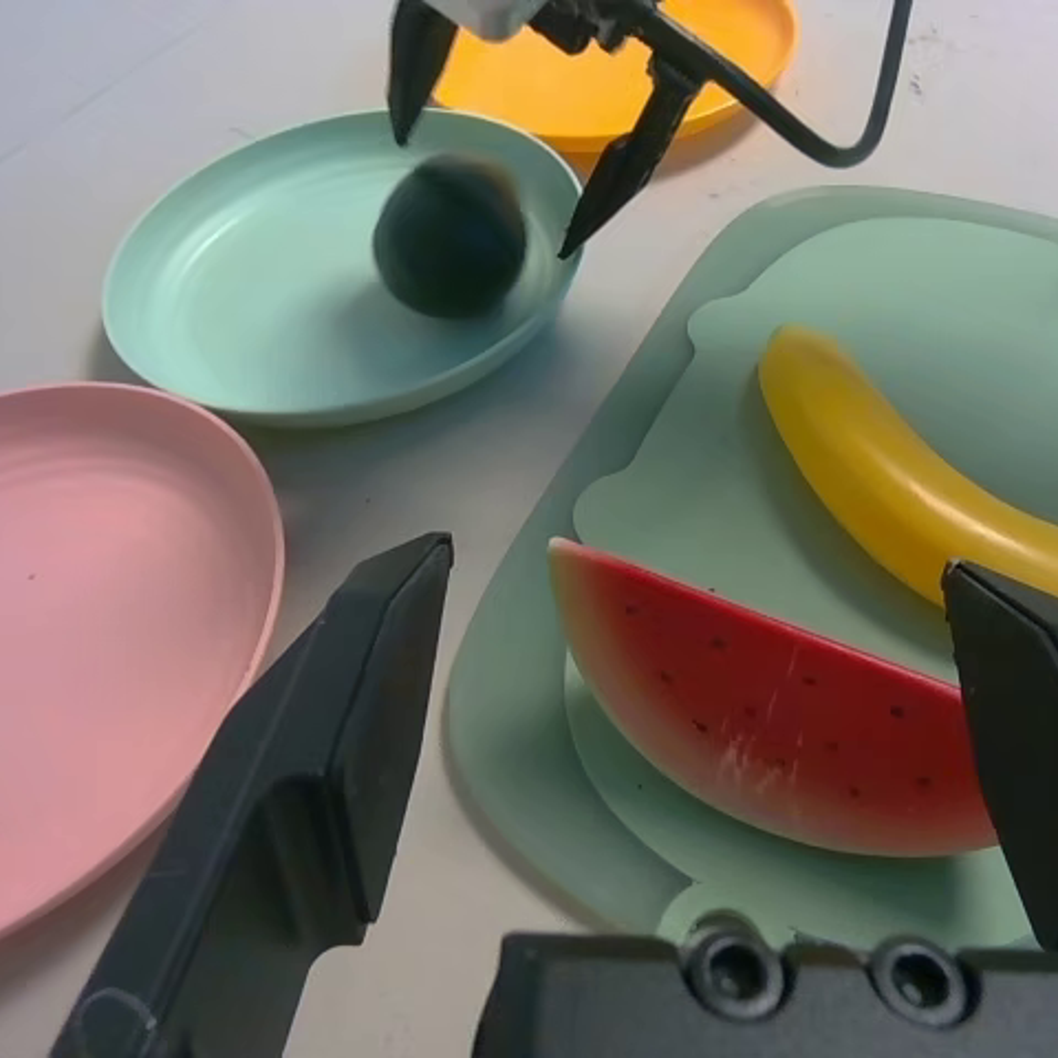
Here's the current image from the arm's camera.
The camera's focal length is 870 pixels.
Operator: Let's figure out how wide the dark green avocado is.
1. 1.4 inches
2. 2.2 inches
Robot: 2. 2.2 inches
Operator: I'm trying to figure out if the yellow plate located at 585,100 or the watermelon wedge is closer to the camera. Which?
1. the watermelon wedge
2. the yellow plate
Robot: 1. the watermelon wedge
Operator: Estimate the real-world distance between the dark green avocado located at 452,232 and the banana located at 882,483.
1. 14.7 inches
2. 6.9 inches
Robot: 2. 6.9 inches
